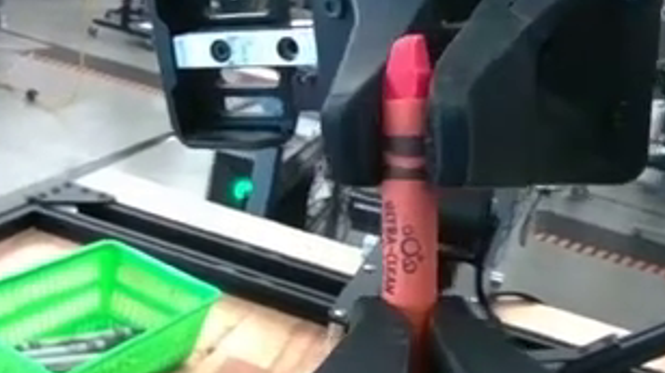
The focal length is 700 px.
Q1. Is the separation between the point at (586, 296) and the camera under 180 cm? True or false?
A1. false

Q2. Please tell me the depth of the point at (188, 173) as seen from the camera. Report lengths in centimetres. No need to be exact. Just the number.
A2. 336

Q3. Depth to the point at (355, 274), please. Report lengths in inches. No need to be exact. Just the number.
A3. 26

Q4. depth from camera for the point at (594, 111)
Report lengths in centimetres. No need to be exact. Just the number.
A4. 15

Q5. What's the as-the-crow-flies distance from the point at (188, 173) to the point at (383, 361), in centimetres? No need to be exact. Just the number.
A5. 335

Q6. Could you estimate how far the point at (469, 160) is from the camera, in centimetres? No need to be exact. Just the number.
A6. 11

